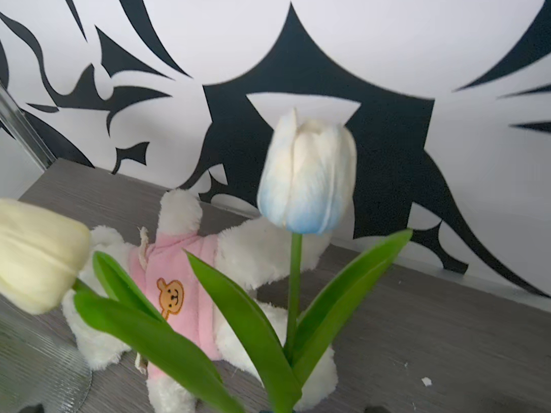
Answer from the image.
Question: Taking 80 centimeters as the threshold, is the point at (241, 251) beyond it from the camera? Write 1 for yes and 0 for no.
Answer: 0

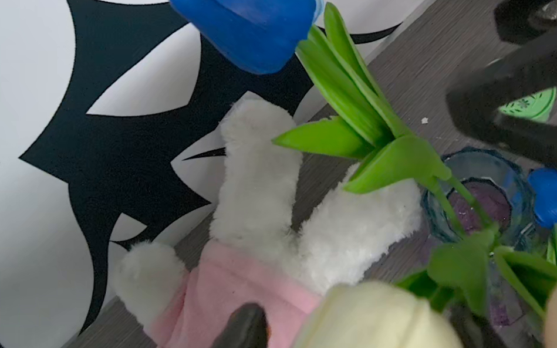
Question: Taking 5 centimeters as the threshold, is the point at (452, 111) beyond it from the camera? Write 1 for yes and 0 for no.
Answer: 1

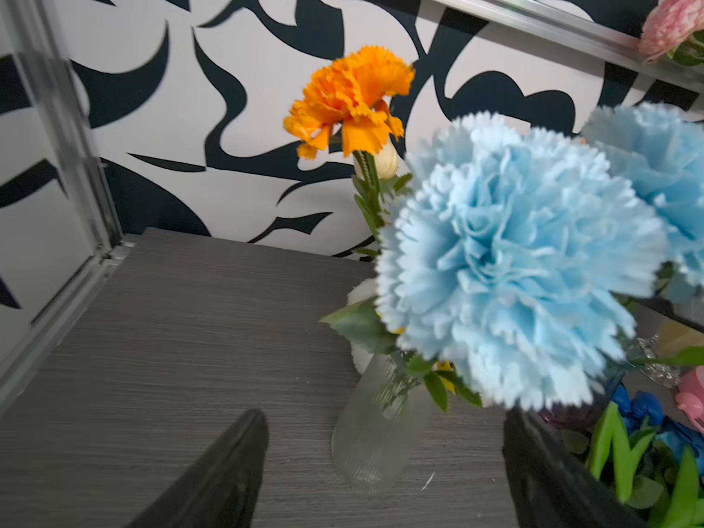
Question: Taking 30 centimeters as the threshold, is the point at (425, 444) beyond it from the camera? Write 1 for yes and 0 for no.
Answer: 1

